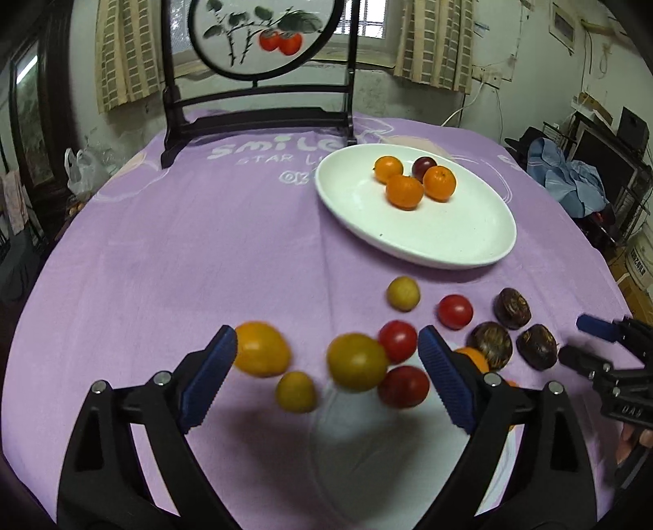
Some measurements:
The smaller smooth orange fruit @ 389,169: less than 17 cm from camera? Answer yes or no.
No
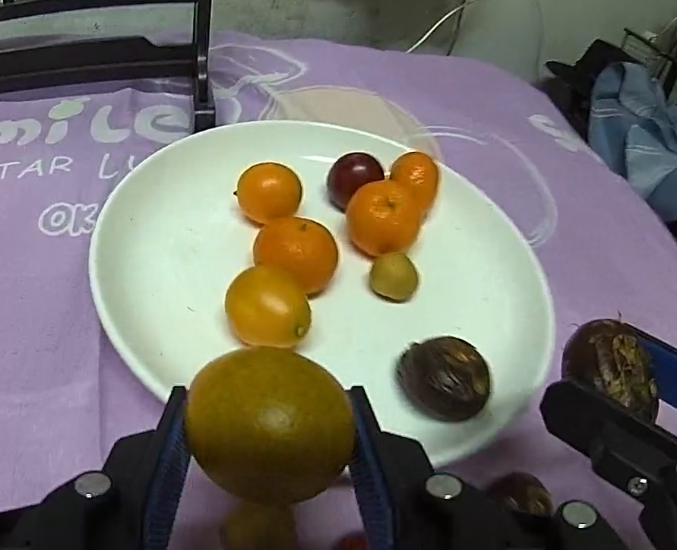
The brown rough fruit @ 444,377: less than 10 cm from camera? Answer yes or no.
No
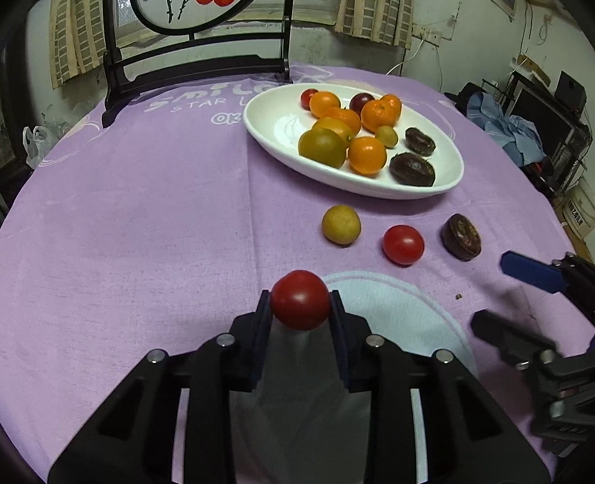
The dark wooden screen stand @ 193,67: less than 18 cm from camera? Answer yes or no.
No
